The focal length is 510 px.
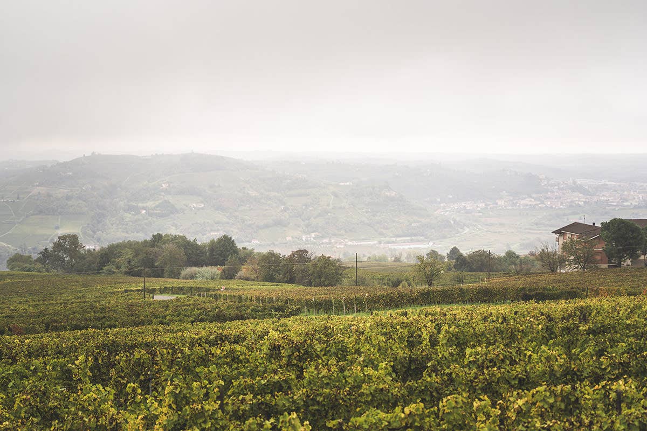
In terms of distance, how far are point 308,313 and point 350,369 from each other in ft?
84.9

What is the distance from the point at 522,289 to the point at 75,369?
33.4 metres

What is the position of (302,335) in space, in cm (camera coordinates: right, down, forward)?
(-63, 354, 1493)

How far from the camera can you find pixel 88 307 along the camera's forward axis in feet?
124

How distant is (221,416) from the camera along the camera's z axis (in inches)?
332

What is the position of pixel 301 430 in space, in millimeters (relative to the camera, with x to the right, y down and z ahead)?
(-297, 2932, 6887)

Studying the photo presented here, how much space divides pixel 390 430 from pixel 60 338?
16617 mm

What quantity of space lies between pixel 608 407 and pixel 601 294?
28171mm

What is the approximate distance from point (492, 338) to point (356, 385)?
617 centimetres

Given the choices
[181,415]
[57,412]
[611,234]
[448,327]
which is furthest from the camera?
[611,234]

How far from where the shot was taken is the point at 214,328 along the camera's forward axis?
2066 cm

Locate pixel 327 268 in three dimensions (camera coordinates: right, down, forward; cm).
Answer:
(54, 696, 6694)

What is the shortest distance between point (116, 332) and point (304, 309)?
17.3 m

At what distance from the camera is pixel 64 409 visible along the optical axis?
395 inches

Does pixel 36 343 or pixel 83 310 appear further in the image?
pixel 83 310

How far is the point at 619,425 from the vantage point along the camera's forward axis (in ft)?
23.1

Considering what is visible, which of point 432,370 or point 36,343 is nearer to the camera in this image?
point 432,370

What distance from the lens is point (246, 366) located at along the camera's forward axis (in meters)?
12.1

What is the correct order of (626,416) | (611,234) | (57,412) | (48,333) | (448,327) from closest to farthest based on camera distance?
(626,416) < (57,412) < (448,327) < (48,333) < (611,234)

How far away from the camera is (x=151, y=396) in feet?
34.7

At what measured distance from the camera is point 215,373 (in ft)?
36.6

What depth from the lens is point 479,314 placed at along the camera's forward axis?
1948 centimetres

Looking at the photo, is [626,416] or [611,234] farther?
[611,234]
